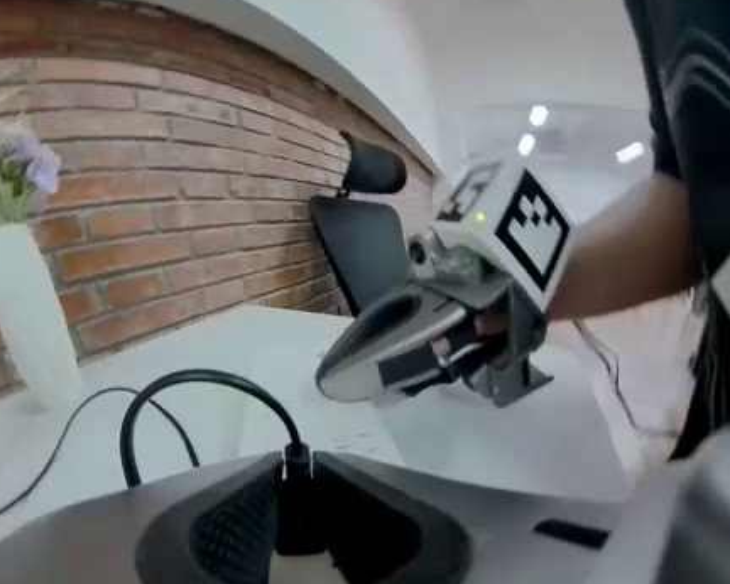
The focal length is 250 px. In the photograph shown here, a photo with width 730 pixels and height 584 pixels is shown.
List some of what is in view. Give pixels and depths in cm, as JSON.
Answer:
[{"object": "black plug", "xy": [298, 512], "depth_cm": 8.3}]

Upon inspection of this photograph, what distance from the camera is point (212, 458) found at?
0.14 metres

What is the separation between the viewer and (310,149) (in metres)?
0.77

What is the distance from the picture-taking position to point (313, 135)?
78.4cm

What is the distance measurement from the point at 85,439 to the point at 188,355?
0.19 metres

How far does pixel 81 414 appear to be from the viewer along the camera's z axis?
13.9cm

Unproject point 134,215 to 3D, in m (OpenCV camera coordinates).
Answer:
(-0.373, -0.147, 0.315)

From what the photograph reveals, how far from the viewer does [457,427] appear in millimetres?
184

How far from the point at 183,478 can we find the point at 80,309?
408 millimetres

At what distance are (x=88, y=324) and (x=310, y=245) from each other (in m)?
0.62

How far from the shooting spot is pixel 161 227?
36.2cm

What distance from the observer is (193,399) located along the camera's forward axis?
0.658 ft

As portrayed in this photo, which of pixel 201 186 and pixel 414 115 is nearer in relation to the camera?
pixel 201 186

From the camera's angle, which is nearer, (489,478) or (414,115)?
(489,478)

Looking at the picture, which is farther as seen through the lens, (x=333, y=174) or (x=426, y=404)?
(x=333, y=174)

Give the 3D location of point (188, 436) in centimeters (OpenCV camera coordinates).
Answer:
(-13.8, 11.6, 15.1)

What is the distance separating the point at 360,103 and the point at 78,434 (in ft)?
4.18

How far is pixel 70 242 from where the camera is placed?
0.22 meters
